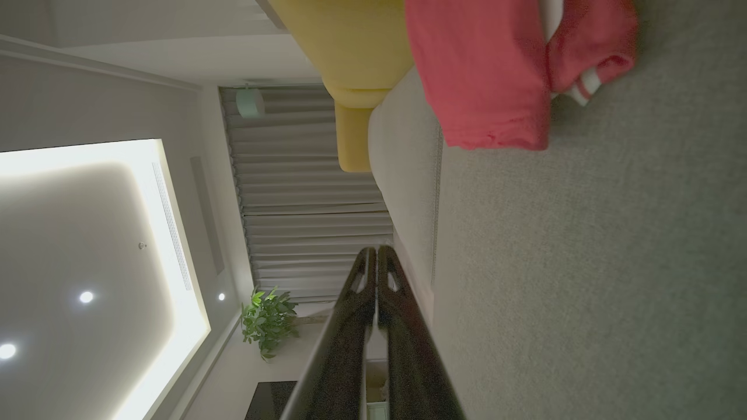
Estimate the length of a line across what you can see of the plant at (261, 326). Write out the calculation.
True span ~ 70.0 cm
Endpoints: (244, 341), (290, 302)
Apparent span = sqrt((290 - 244)**2 + (341 - 302)**2) = 60 px
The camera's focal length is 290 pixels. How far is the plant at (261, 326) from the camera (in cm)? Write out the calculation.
Distance from the camera = focal length * true span / apparent span = 290 * 70.0 / 60 = 338.3 cm
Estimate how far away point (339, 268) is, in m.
4.139
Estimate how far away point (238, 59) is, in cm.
204.3
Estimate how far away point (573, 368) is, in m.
0.149
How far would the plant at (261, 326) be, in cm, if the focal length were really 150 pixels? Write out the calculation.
Distance from the camera = focal length * true span / apparent span = 150 * 70.0 / 60 = 175.0 cm
